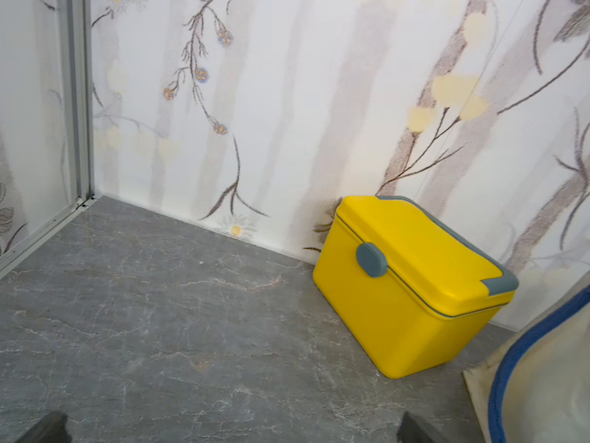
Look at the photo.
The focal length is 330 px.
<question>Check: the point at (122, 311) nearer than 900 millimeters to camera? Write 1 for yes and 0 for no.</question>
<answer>1</answer>
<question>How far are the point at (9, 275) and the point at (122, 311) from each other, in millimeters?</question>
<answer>Roughly 154 millimeters.</answer>
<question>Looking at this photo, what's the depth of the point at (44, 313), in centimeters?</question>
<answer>Estimated at 33.7 centimeters.</answer>
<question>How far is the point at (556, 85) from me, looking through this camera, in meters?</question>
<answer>It's 0.562 meters away.</answer>
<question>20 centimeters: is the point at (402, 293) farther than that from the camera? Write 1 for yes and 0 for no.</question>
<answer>1</answer>
